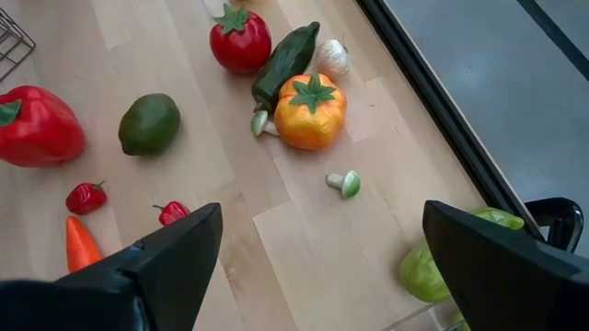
> Does the green fruit at pixel 150,122 fall inside the left half of the frame?
Yes.
> Treating the picture as a map oriented with north at the top, which is further south: the garlic bulb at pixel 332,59 or the orange pepper at pixel 309,114?
The orange pepper.
> To line the green fruit at pixel 150,122 up vertically with the garlic bulb in the picture, must the green fruit at pixel 150,122 slide to the left?
No.
> A curtain is lowered over the photo from its top edge. Which of the garlic bulb or the orange pepper at pixel 309,114 gets covered first?
The garlic bulb.
> If this image were projected onto a thin screen and watched from behind the screen, would the garlic bulb appear to the right or left of the tomato at pixel 240,39?
Left.
